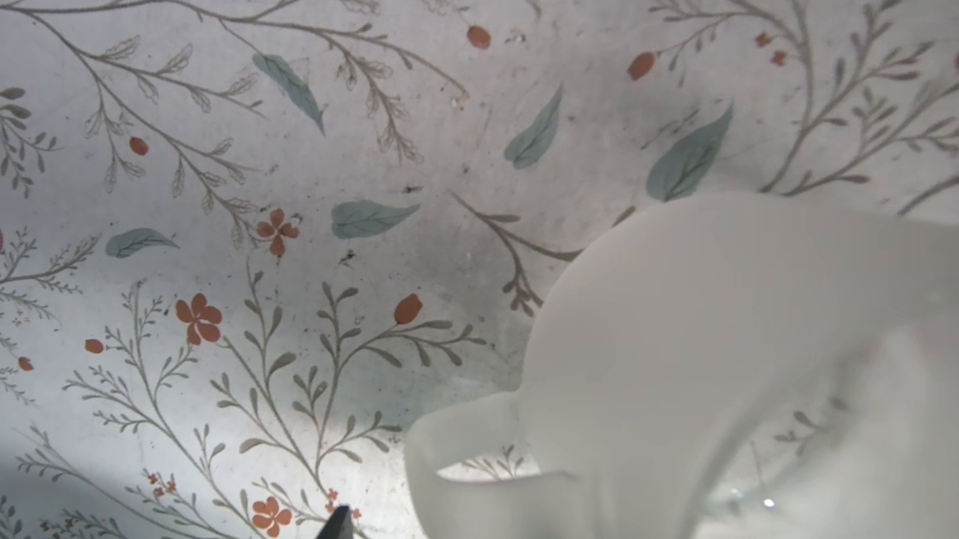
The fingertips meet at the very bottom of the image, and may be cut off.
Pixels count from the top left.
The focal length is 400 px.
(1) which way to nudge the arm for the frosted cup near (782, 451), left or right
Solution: Right.
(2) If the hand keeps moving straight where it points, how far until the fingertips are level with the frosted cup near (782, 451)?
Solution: 2.9 cm.
